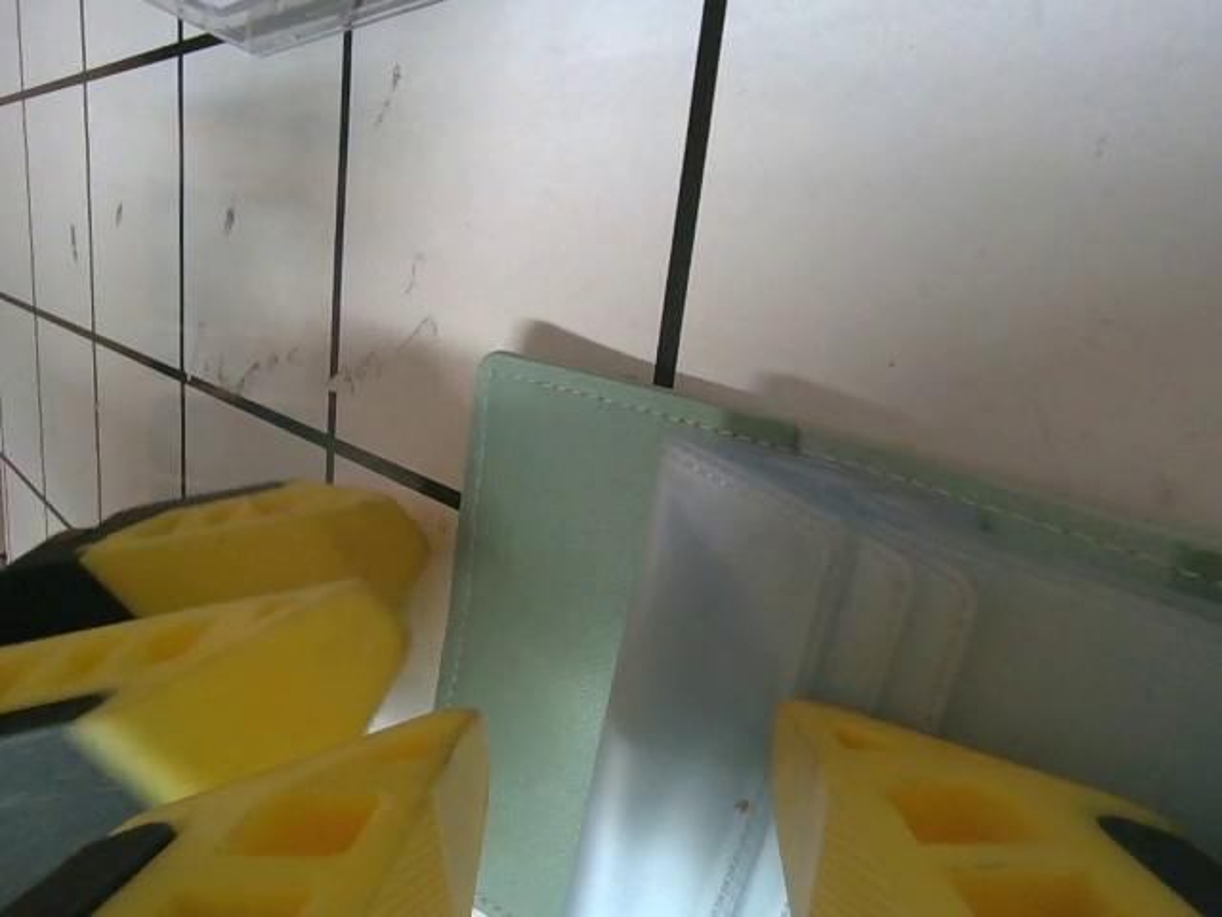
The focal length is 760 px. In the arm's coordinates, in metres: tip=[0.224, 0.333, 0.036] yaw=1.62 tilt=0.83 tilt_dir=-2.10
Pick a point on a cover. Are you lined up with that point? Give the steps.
Cover: at (545, 554)
Where the gripper would land if lowered straight down: (684, 718)
Offset right in the picture ≈ -0.033 m
Offset up in the picture ≈ 0.018 m
Picture right, in the arm's axes = (cos(yaw), sin(yaw)) = (cos(1.62), sin(1.62)) = (-0.049, 0.999)
Picture up, in the arm's axes = (-sin(yaw), cos(yaw)) = (-0.999, -0.049)
Move = offset right × picture right + offset up × picture up = -0.033 × (-0.049, 0.999) + 0.018 × (-0.999, -0.049) = (-0.016, -0.034) m
Goal = tip + move = (0.224, 0.333) + (-0.016, -0.034) = (0.208, 0.299) m
Distance to move = √((-0.016)² + (-0.034)²) = 0.038 m
Lined up (within 0.02 m)? 0.038 ≥ 0.02, so no
